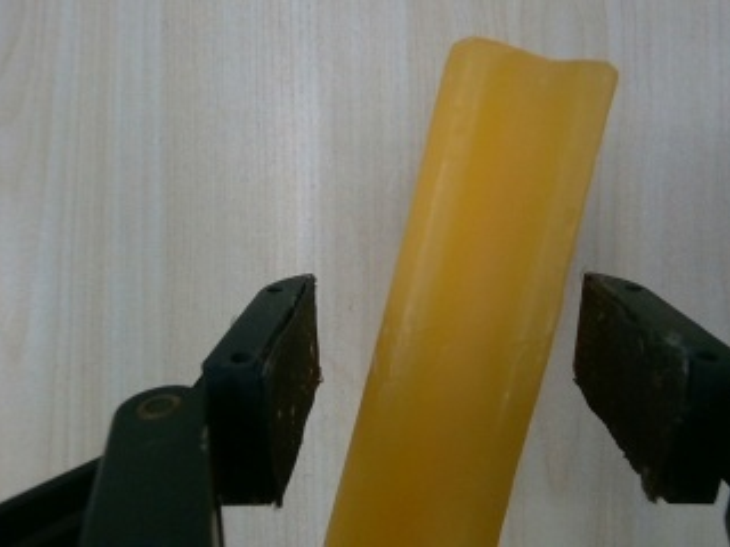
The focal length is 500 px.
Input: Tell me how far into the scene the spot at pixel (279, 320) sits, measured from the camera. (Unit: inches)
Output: 3.3
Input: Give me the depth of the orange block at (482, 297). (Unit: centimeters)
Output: 8.8
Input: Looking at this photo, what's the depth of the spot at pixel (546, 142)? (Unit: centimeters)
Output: 8.7
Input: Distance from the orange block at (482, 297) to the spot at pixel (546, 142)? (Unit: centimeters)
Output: 3.0
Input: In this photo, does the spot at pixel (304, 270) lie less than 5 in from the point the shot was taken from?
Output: no
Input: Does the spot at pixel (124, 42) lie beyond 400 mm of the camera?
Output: no
